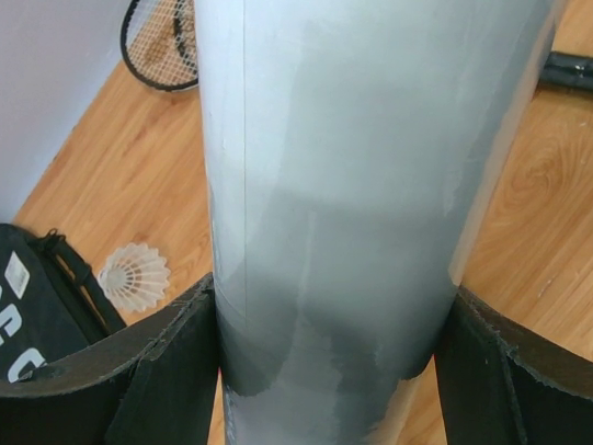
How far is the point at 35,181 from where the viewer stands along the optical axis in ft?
2.23

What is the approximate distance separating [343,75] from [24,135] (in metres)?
0.70

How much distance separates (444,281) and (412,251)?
0.054 ft

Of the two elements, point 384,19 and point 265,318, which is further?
point 265,318

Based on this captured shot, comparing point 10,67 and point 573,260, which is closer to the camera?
point 573,260

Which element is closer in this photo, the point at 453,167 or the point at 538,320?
the point at 453,167

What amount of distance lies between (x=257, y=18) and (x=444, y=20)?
0.03 metres

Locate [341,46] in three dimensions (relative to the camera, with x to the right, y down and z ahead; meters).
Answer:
(0.006, -0.024, 0.064)

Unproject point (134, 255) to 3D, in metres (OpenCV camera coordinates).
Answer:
(-0.165, 0.034, 0.500)

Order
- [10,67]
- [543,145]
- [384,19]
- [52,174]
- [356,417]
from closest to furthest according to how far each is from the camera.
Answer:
1. [384,19]
2. [356,417]
3. [543,145]
4. [10,67]
5. [52,174]

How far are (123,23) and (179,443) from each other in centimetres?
63.3

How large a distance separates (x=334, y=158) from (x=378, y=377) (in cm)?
6.0

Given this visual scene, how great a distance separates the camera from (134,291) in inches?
19.01

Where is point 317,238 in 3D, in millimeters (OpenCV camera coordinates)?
(4, 3, 84)

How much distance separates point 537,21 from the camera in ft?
0.21

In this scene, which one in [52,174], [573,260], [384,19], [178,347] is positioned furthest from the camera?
[52,174]

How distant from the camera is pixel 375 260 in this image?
86 millimetres

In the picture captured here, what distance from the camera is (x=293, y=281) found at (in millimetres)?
92

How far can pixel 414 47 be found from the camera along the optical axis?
0.206ft

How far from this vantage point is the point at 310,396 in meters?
0.11

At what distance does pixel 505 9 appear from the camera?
0.201 feet

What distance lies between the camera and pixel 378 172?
0.07 meters

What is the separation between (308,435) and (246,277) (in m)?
0.05
